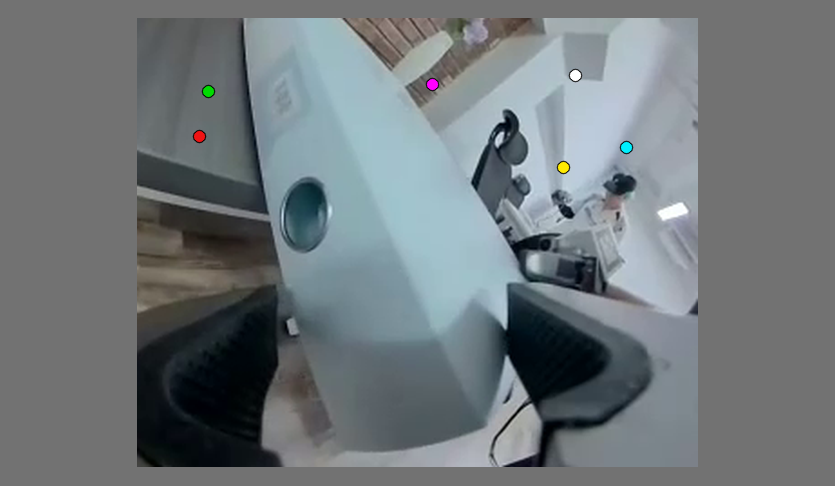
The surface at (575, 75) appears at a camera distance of 123.3 centimetres.
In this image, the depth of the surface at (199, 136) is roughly 10.4 centimetres.
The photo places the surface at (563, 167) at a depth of 298.7 centimetres.
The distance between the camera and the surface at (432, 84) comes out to 118.4 centimetres.
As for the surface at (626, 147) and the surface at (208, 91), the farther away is the surface at (626, 147).
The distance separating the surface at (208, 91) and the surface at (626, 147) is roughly 590.8 centimetres.
